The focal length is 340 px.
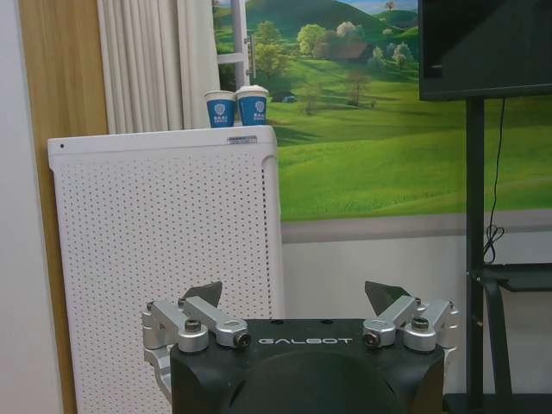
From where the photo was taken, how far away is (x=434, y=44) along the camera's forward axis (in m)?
0.985

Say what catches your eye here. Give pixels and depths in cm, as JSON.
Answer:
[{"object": "white box", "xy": [164, 259], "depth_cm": 83.6}]

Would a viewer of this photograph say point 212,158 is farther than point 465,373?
No

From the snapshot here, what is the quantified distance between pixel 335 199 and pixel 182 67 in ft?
2.333

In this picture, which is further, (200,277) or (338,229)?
(338,229)

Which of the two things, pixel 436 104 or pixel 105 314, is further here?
pixel 436 104

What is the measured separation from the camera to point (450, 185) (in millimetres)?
1251

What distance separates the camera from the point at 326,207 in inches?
50.62

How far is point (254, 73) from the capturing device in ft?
4.117

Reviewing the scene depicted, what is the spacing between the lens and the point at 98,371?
0.875 meters

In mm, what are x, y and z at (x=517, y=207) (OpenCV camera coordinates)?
(890, -19, 1245)

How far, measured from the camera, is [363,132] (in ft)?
4.107

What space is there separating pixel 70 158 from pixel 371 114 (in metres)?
0.975

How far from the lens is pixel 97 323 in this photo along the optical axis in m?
0.862

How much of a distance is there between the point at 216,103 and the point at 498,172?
3.410 feet

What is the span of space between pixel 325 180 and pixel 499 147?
64.3 cm

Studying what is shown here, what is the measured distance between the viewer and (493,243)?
126.4 centimetres

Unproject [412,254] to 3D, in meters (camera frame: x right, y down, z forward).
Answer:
(0.513, 0.161, 1.284)
